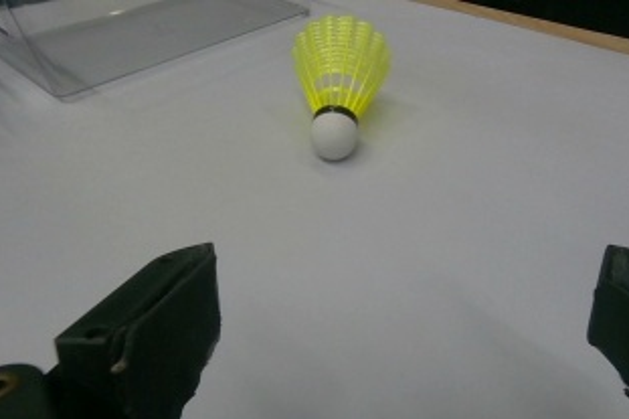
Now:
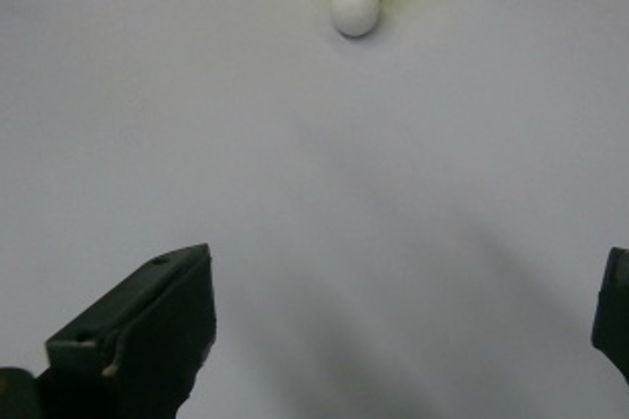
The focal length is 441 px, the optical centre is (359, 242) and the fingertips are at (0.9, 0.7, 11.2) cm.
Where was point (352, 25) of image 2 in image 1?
[332, 149]
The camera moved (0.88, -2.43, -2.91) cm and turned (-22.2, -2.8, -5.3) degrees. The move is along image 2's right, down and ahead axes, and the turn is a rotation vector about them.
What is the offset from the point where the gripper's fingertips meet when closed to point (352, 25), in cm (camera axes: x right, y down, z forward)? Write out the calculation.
Match in image 1: (332, 149)
Lens distortion: small
Corrected for the turn = (332, 149) rotated by (22.2, 2.8, 5.3) degrees = (370, -58)
Disparity in y = -58 - 25 = -83 px
Pixels from centre = -58 - 242 = -300 px
Depth = (focal length * move down - pixels from centre * move ahead) / disparity = (441 * (-2.43) - (-300) * (-2.91)) / (-83) = (-1071.63 - 873) / (-83) = -1944.63 / (-83) = 23.4 cm
Right of the camera = (x - centre x) * depth / focal length = (352 - 359) * 23.4 / 441 = -0.4 cm
Down from the camera = (y - centre y) * depth / focal length = (25 - 242) * 23.4 / 441 = -11.5 cm
Offset = (right, down, depth) - fingertips = (-0.4, -11.5, 23.4) - (0.9, 0.7, 11.2) = (-1.3, -12.2, 12.2) cm
If I closed now, would that point be between the fingertips? no
